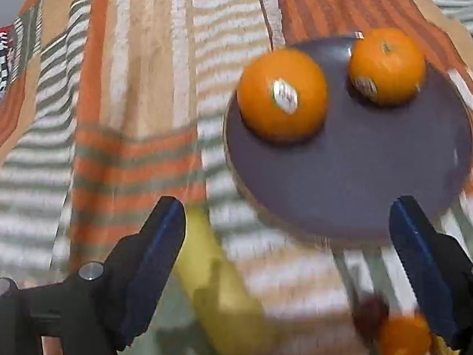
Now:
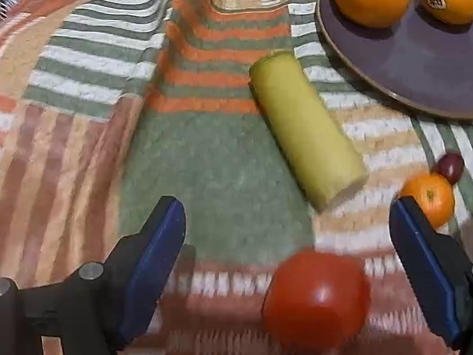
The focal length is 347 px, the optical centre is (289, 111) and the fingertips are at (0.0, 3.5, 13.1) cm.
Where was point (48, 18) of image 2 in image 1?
out of view
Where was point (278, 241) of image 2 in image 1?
out of view
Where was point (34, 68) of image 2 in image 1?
out of view
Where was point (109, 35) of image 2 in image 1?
[35, 192]
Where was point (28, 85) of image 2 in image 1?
out of view
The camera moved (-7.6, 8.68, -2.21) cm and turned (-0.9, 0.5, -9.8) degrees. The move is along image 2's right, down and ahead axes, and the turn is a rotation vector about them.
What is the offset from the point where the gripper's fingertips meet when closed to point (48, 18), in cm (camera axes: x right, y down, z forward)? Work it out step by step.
In image 1: out of view, so can't triangulate
Estimated depth ≈ 24.0 cm
Right of the camera ≈ -20.9 cm
Down from the camera ≈ -8.1 cm
Offset = (right, down, depth) - fingertips = (-20.9, -8.1, 24.0) - (0.0, 3.5, 13.1) = (-20.9, -11.6, 10.9) cm
Between the fingers? no
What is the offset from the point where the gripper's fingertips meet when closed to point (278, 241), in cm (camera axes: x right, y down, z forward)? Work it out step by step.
In image 1: out of view, so can't triangulate
Estimated depth ≈ 17.5 cm
Right of the camera ≈ -0.6 cm
Down from the camera ≈ 6.9 cm
Offset = (right, down, depth) - fingertips = (-0.6, 6.9, 17.5) - (0.0, 3.5, 13.1) = (-0.6, 3.4, 4.4) cm
Between the fingers? no
